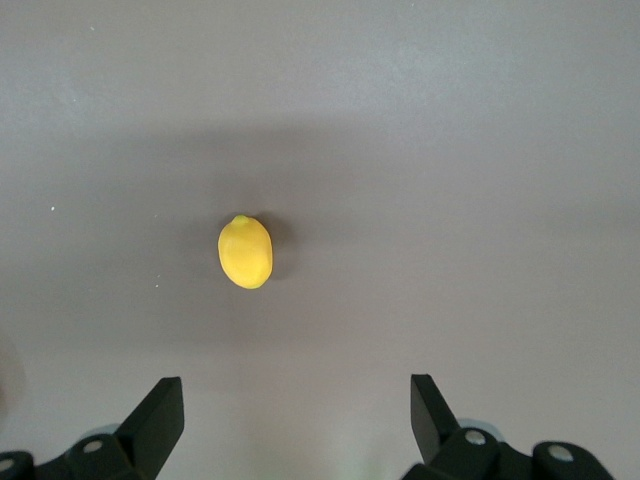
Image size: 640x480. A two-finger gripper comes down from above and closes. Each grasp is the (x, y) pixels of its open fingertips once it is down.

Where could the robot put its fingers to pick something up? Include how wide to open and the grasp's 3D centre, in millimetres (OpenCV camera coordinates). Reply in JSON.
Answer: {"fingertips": [[216, 253], [281, 247]], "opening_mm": 80, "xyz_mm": [-89, 11, 468]}

